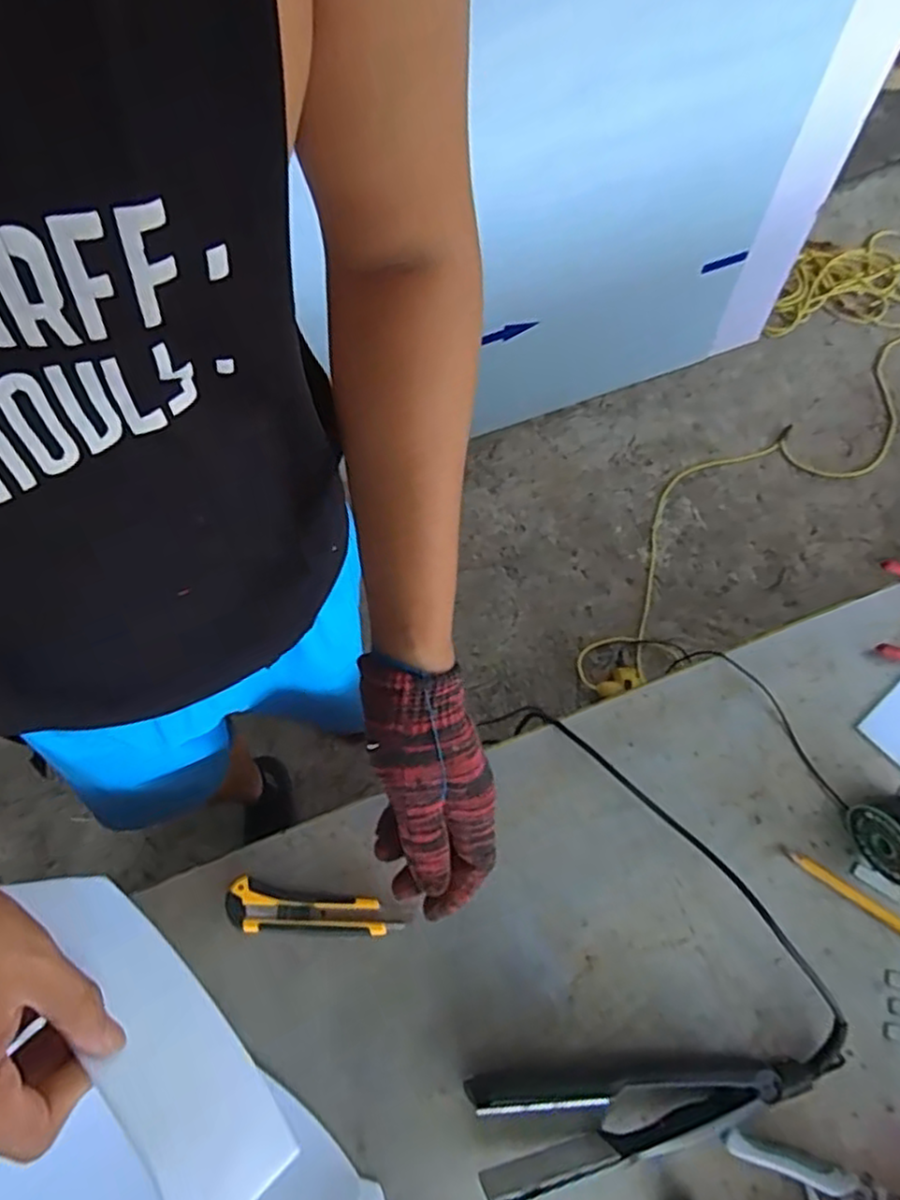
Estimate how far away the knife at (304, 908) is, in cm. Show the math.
Edges: (225, 896), (404, 926)
Physical size across the view ≈ 15.8 cm
Size in the image = √((404 − 225)² + (926 − 896)²) = 181 px
Focal length ≈ 710 px
Depth = focal length × physical size / size in the image = 710 × 15.8 / 181 = 62.0 cm
